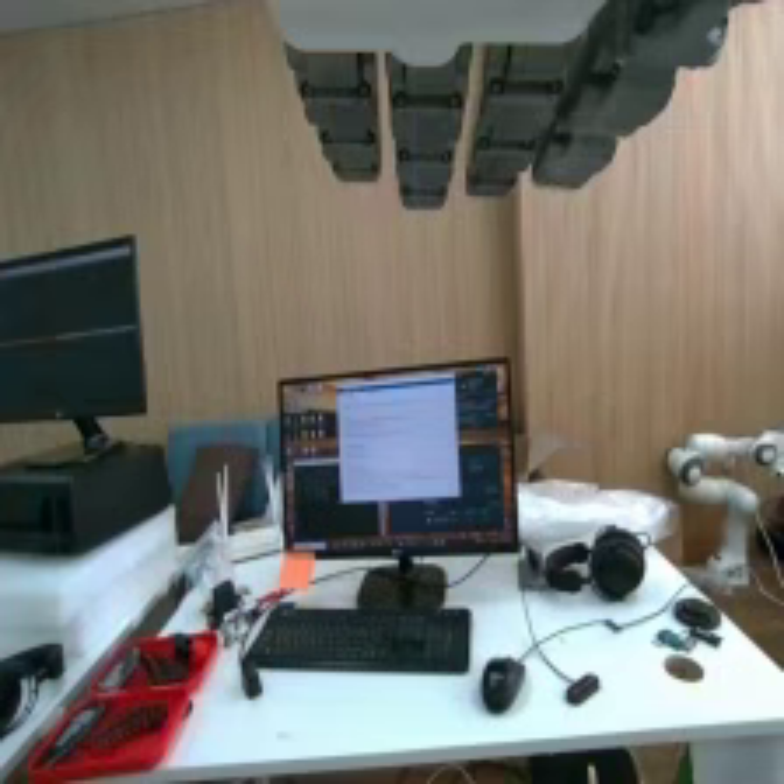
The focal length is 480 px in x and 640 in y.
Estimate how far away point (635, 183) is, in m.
2.352
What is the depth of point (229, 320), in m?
2.411
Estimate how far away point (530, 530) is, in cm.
107.2
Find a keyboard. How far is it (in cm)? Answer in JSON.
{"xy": [348, 642], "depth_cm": 94.4}
